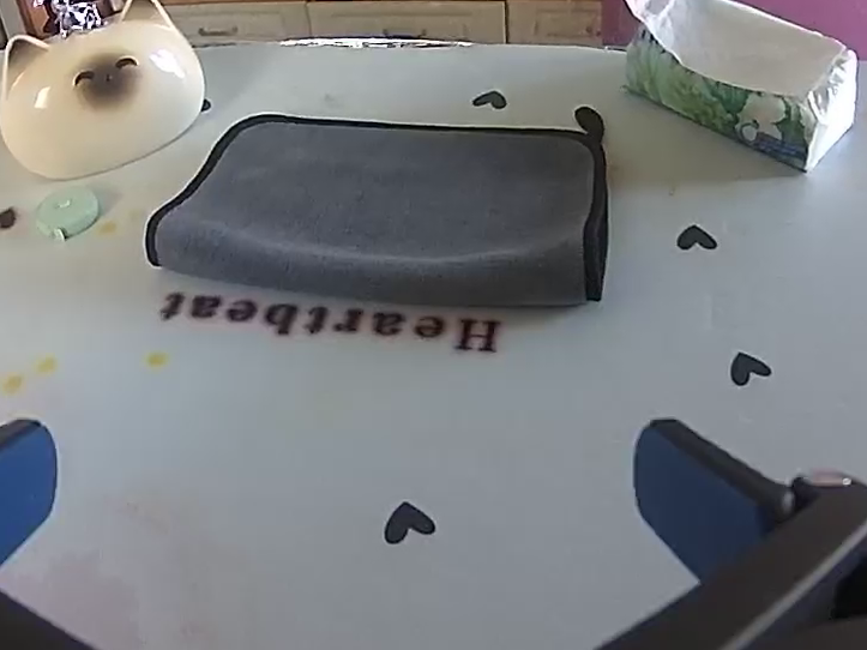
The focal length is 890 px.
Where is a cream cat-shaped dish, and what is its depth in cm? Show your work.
Location: (90, 102)
Opposite edges: (75, 33), (124, 163)
Apparent size = √((124 − 75)² + (163 − 33)²) = 139 px
Real size ≈ 11.2 cm
Distance from the camera = focal length × real size ÷ apparent size = 890 × 11.2 ÷ 139 = 71.7 cm
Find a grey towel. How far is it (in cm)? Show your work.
Location: (349, 210)
Opposite edges: (154, 216), (607, 206)
Apparent size = √((607 − 154)² + (216 − 206)²) = 453 px
Real size ≈ 30.0 cm
Distance from the camera = focal length × real size ÷ apparent size = 890 × 30.0 ÷ 453 = 58.9 cm
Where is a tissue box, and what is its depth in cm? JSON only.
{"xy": [736, 70], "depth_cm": 59.4}
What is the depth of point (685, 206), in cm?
58.6
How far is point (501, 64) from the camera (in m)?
0.762
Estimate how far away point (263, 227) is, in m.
0.603
